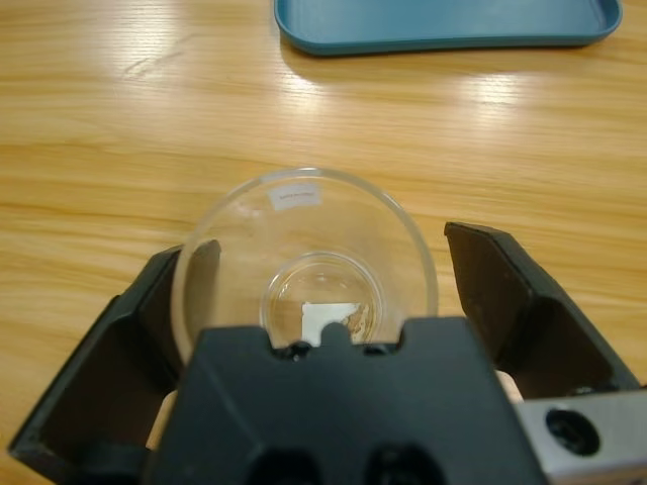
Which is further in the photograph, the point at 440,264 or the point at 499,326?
the point at 440,264

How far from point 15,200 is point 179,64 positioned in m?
0.14

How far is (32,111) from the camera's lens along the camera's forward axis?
0.20 m

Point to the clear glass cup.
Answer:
(304, 268)

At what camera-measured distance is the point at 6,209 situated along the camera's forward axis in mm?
184

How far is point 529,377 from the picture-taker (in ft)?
0.27

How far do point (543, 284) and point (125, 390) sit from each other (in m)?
0.11

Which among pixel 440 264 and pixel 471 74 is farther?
pixel 471 74

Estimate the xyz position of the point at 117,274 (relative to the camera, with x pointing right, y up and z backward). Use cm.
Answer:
(-12.0, -0.7, -17.0)

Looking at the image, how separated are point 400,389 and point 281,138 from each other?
177 mm

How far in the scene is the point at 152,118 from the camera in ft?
0.64

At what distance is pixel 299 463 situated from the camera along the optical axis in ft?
0.13

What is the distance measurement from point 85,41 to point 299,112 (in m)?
0.18

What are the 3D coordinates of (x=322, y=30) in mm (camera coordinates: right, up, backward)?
(-5, 160, -207)

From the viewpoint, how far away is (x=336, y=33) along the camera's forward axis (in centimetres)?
20.5

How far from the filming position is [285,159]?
0.18m

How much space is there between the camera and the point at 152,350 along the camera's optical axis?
0.08 meters

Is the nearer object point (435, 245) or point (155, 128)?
point (435, 245)
